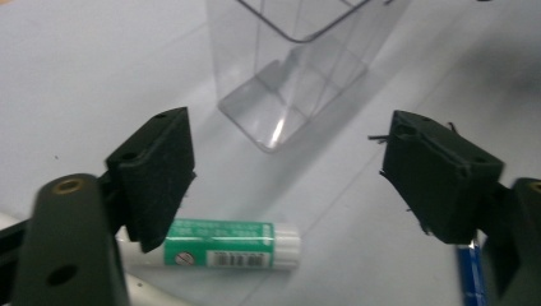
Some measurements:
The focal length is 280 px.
Find the distance between the point at (262,140) and the camera. I need it in centimeters. 19.9 centimetres
Is the point at (277,45) at a shallower depth than the point at (109,38)? yes
Out of the point at (327,274) and the point at (467,64), which one is the farther away? the point at (467,64)
The point at (489,89) vs the point at (273,83): is the first one farther from the camera? yes
How far is it from the point at (277,45) over to the point at (262,140), in centimeters? 8.6 centimetres
